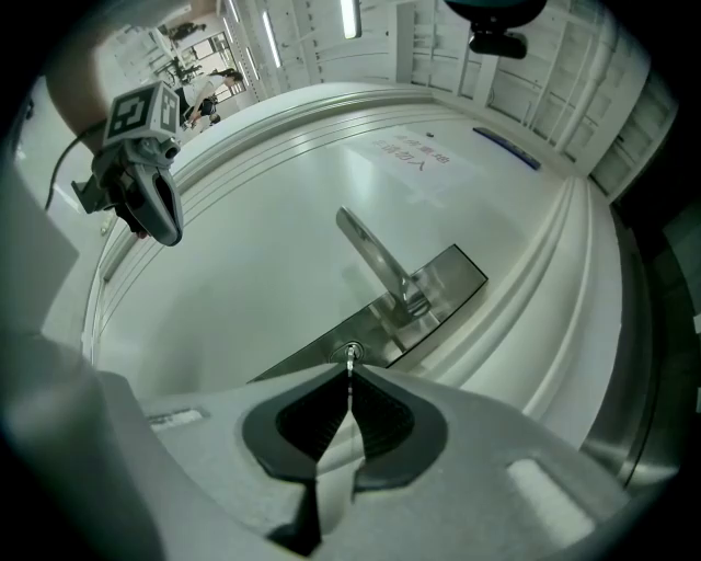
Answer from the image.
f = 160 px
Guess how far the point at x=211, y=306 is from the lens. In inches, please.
8.4 in
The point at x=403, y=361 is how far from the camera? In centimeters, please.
15.5 cm
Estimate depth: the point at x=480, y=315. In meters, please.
0.157 m
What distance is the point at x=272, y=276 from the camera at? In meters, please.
0.222 m
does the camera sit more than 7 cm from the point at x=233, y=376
Yes
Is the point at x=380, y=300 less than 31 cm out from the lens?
Yes
